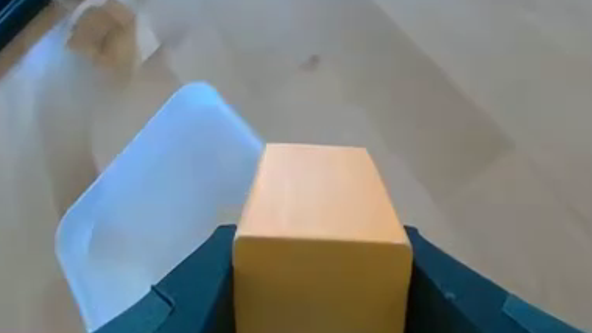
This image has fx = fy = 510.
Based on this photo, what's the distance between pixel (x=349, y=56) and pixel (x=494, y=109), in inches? 4.0in
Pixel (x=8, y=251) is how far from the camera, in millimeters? 419mm
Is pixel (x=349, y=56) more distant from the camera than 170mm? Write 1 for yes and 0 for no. 1
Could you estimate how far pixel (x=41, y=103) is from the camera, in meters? 0.481m
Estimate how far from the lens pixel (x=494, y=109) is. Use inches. 11.1in
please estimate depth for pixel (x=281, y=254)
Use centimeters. 8.5cm
